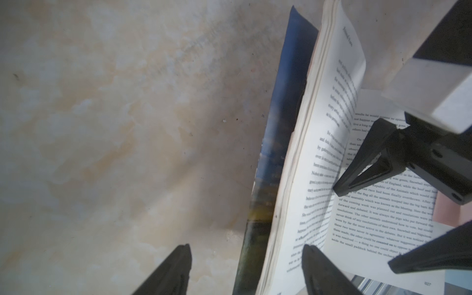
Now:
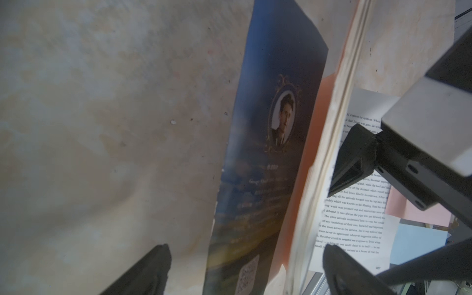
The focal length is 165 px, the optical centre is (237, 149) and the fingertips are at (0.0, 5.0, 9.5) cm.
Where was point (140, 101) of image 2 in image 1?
[204, 105]
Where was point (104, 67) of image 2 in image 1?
[185, 83]
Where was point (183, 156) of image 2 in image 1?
[229, 147]
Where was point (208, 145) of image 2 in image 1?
[248, 139]
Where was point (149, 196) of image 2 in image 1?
[204, 175]
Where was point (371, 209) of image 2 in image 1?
[413, 213]
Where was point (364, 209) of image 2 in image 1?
[403, 212]
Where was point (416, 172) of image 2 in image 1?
[440, 156]
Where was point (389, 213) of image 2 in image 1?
[437, 221]
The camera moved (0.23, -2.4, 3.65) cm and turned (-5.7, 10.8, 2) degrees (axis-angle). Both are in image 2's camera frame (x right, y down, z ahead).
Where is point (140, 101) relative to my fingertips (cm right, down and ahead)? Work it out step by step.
Same point in image 1: (204, 105)
Lens distortion: small
Corrected for the turn = (204, 105) rotated by (5.7, -10.8, -2) degrees = (166, 85)
Parallax in x = 166 - 140 = 26 px
Pixels from centre = 166 - 237 = -71 px
Depth = (focal length · move right - pixels from centre · move ahead) / parallax = (165 · 0.23 - (-71) · 3.65) / 26 = (37.95 - (-259.15)) / 26 = 297.1 / 26 = 11.4 cm
Right of the camera ≈ -6.8 cm
Down from the camera ≈ -3.1 cm
Offset = (right, down, depth) - fingertips = (-6.8, -3.1, 11.4) - (0.0, 5.0, 9.5) = (-6.8, -8.1, 1.9) cm
Would the fingertips close on that exact spot? no
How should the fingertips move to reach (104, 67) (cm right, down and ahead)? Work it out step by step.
Same point in image 1: (185, 83)
Lens distortion: small
Corrected for the turn = (185, 83) rotated by (5.7, -10.8, -2) degrees = (142, 59)
Parallax in x = 142 - 104 = 38 px
Pixels from centre = 142 - 237 = -95 px
Depth = (focal length · move right - pixels from centre · move ahead) / parallax = (165 · 0.23 - (-95) · 3.65) / 38 = (37.95 - (-346.75)) / 38 = 384.7 / 38 = 10.1 cm
Right of the camera ≈ -8.2 cm
Down from the camera ≈ -4.7 cm
Offset = (right, down, depth) - fingertips = (-8.2, -4.7, 10.1) - (0.0, 5.0, 9.5) = (-8.2, -9.7, 0.6) cm
Would the fingertips close on that exact spot? no
